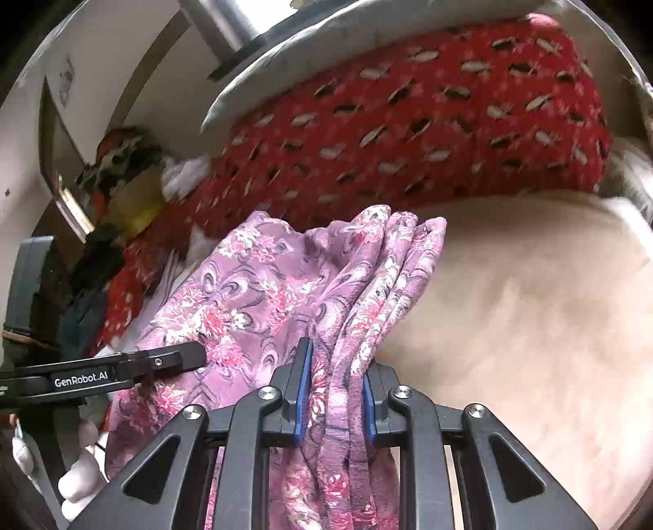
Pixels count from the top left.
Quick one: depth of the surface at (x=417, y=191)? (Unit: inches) 15.1
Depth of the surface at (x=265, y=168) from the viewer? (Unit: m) 0.440
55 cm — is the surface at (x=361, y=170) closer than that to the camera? Yes.
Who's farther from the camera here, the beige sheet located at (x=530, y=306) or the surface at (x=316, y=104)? surface at (x=316, y=104)
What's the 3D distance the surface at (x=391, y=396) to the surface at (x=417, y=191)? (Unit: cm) 37.8
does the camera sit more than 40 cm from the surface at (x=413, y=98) No.
